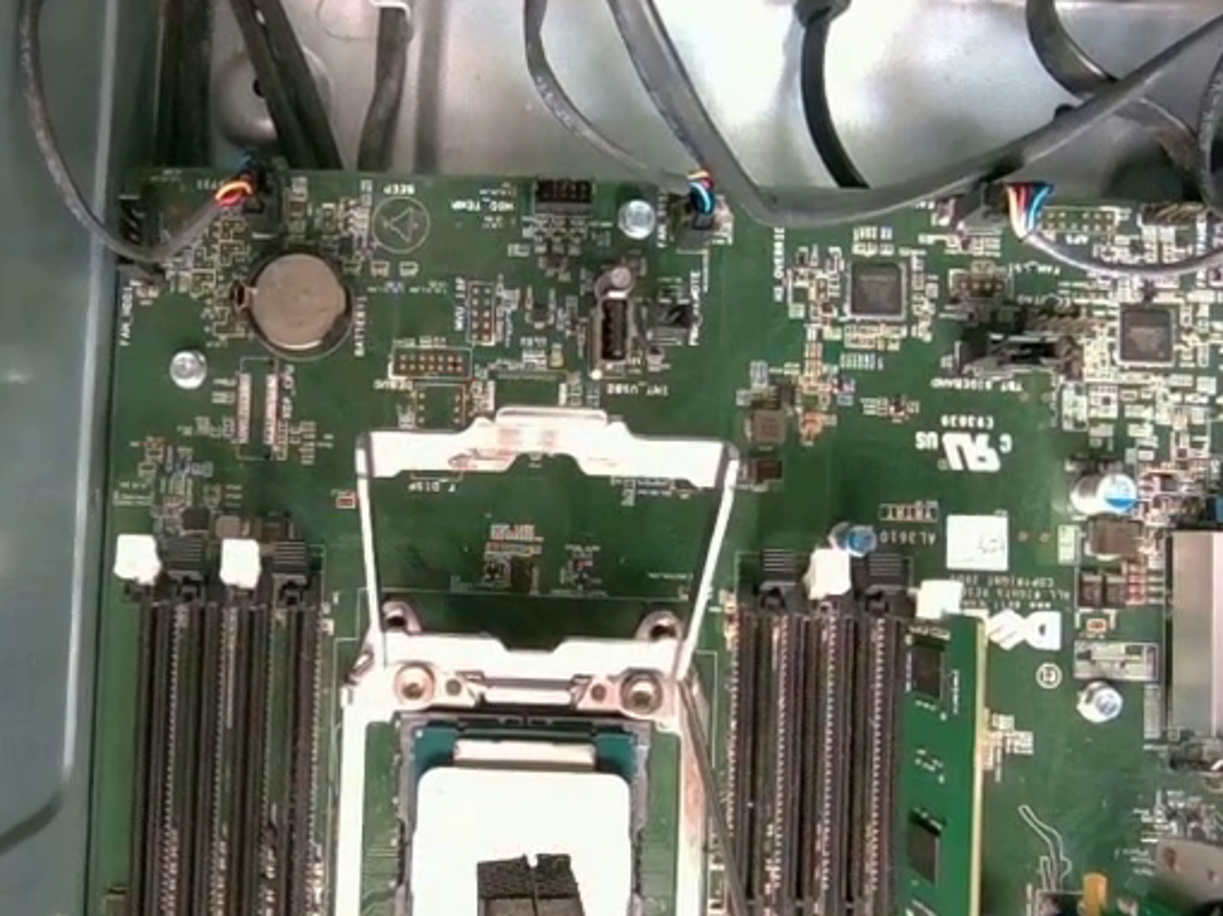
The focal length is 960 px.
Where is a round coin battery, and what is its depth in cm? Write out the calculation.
Pixel: (298, 298)
Endpoints: (266, 257), (330, 348)
Span in the image = √((330 − 266)² + (348 − 257)²) = 111 px
Physical span ≈ 2.3 cm
Distance = focal length × physical span ÷ span in the image = 960 × 2.3 ÷ 111 = 19.9 cm
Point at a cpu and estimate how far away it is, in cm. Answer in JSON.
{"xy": [490, 823], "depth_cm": 18.9}
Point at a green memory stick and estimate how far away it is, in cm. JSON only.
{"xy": [931, 814], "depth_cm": 18.0}
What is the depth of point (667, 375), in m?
0.202
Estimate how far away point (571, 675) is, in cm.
19.3
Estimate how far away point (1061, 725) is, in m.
0.198
